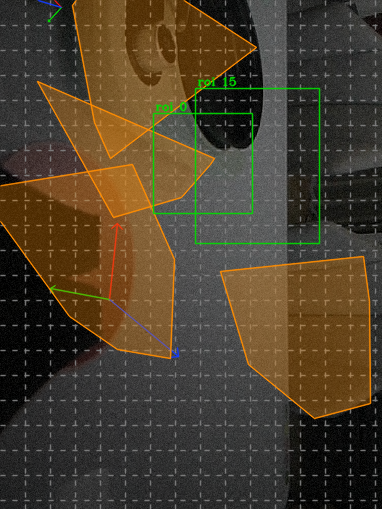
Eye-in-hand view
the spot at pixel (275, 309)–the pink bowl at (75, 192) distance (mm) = 570
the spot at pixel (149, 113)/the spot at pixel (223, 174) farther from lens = spot at pixel (223, 174)
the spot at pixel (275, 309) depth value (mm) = 836
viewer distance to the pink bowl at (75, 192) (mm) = 326
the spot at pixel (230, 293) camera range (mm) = 658
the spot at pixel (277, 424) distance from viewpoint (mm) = 831
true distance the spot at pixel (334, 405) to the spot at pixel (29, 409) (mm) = 1020
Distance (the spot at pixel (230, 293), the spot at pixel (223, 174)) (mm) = 208
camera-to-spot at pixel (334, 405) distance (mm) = 1201
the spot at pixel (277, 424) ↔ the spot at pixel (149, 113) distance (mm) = 629
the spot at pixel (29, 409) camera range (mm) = 330
